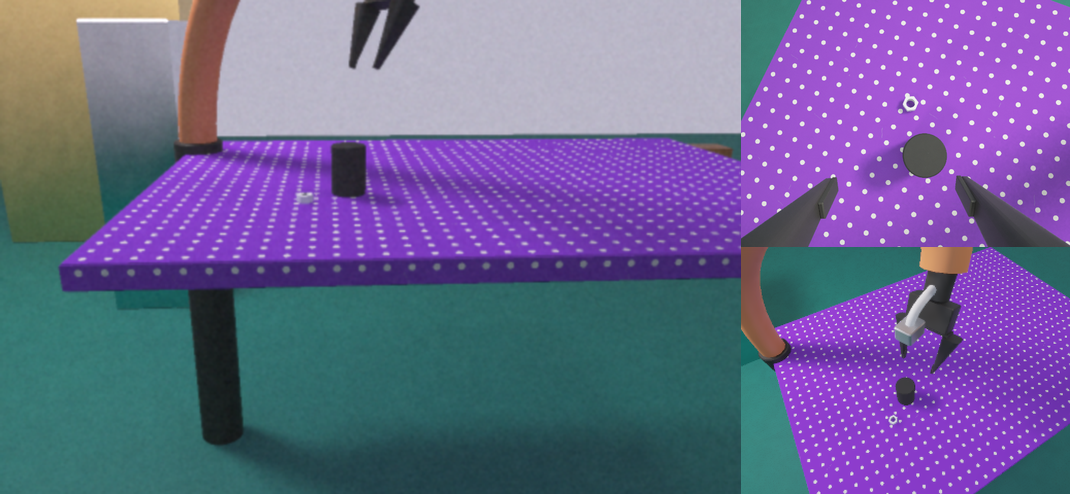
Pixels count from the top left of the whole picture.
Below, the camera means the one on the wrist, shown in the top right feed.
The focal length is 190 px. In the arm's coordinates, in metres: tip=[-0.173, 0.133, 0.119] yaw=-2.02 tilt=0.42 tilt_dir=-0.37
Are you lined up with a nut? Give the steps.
Nut: at (910, 99)
Where the gripper would land: (900, 159)
Error right in the picture ≈ 0.016 m
Error up in the picture ≈ 0.087 m
Picture right, in the arm's axes = (cos(yaw), sin(yaw)) = (cos(-2.02), sin(-2.02)) = (-0.434, -0.901)
Picture up, in the arm's axes = (-sin(yaw), cos(yaw)) = (0.901, -0.434)
Move = error right · picture right + error up · picture up = 0.016 · (-0.434, -0.901) + 0.087 · (0.901, -0.434) = (0.071, -0.052) m
Goal = tip + move = (-0.173, 0.133) + (0.071, -0.052) = (-0.102, 0.081) m
Length of the move = √(0.071² + (-0.052)²) = 0.088 m
Lined up (within 0.02 m)? 0.088 ≥ 0.02, so no
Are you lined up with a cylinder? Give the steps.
Cylinder: at (924, 155)
Where the gripper would land: (900, 159)
Error right in the picture ≈ 0.027 m
Error up in the picture ≈ 0.009 m
Picture right, in the arm's axes = (cos(yaw), sin(yaw)) = (cos(-2.02), sin(-2.02)) = (-0.434, -0.901)
Picture up, in the arm's axes = (-sin(yaw), cos(yaw)) = (0.901, -0.434)
Move = error right · picture right + error up · picture up = 0.027 · (-0.434, -0.901) + 0.009 · (0.901, -0.434) = (-0.004, -0.028) m
Goal = tip + move = (-0.173, 0.133) + (-0.004, -0.028) = (-0.177, 0.105) m
Length of the move = √((-0.004)² + (-0.028)²) = 0.028 m
Lined up (within 0.02 m)? 0.028 ≥ 0.02, so no
